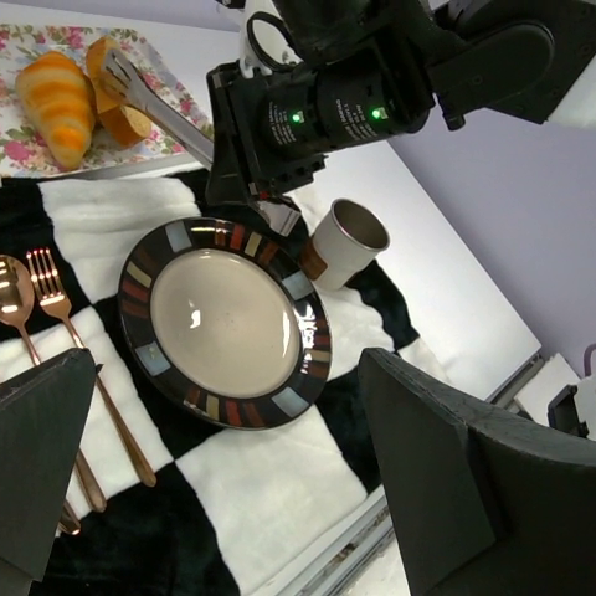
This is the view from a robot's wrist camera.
After spinning the image half a turn, is the croissant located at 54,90 on the right-hand side?
Answer:
yes
Would a negative result for the width of the round plate located at 224,319 minus the width of the croissant indicate a calculation mistake?
Answer:
yes
If you read the photo like a line of English text, does the croissant come after or before the middle?
Answer:
before
